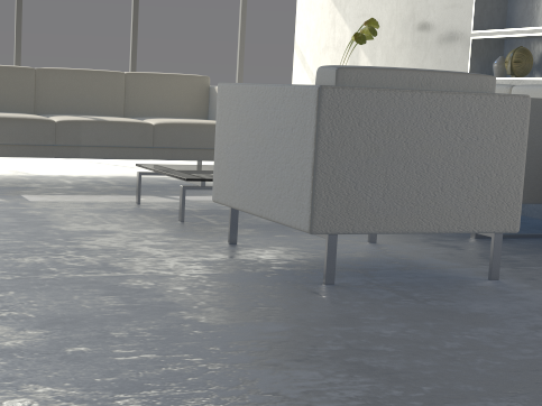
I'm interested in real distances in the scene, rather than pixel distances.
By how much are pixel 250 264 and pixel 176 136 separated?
2502 mm

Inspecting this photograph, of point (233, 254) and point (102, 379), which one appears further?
point (233, 254)

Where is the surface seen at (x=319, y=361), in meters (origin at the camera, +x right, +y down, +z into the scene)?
(0.10, 0.34, 2.15)

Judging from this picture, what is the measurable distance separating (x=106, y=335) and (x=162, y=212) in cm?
230

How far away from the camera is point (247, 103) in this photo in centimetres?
338

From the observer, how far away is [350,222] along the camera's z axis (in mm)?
3011

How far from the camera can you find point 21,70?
5865 mm

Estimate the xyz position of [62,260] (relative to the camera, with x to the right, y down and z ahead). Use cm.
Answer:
(-67, 19, 315)

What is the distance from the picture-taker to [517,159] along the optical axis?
10.6 feet

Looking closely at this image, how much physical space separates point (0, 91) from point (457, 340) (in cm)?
409

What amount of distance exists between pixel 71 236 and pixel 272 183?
0.90 m

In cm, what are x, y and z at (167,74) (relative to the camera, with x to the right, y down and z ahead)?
(-65, -81, 626)

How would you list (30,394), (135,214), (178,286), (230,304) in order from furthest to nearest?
(135,214) → (178,286) → (230,304) → (30,394)

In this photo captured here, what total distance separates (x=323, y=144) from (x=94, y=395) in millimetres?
1340

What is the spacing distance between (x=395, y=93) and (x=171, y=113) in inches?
135

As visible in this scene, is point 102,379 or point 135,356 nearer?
point 102,379

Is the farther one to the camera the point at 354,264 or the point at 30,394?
the point at 354,264

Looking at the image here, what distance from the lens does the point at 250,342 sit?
2268 mm

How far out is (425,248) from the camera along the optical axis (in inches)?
153

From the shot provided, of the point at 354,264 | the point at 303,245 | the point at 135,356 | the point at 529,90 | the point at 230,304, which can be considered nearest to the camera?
the point at 135,356

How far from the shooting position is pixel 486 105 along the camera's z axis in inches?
124

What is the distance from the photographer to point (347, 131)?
297 centimetres

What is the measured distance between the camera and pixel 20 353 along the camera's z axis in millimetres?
2041
